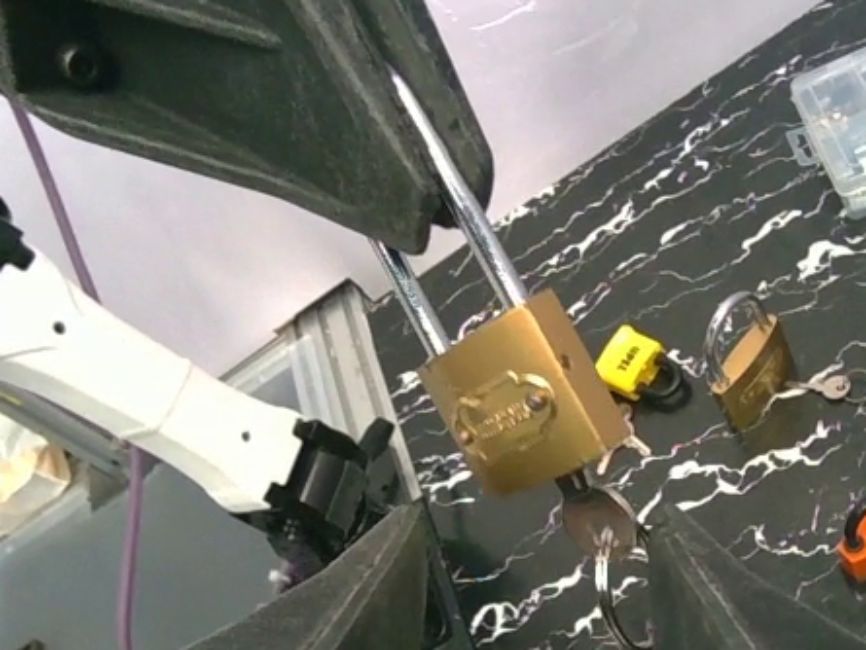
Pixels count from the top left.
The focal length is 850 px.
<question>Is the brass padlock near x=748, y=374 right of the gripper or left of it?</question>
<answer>Right</answer>
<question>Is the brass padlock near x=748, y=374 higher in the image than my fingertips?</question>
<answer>Yes</answer>
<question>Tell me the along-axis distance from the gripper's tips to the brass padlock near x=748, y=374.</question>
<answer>Approx. 11.3 inches</answer>
